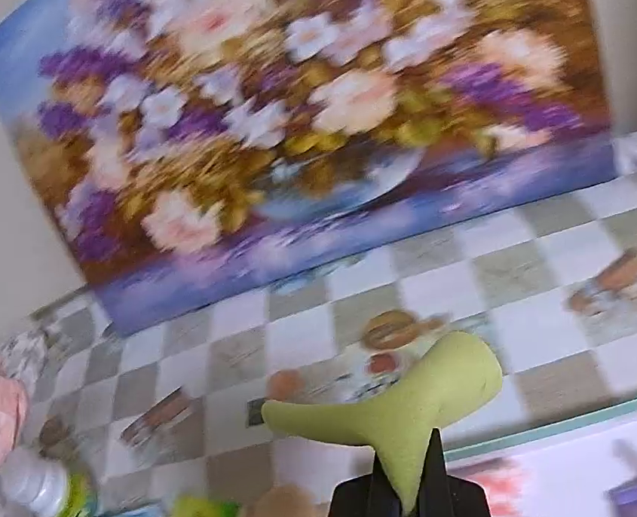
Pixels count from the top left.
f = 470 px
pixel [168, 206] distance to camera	0.450 m
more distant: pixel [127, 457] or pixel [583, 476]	Pixel [127, 457]
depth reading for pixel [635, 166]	0.407 m
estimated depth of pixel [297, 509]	0.294 m
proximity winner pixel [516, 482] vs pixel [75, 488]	Pixel [516, 482]
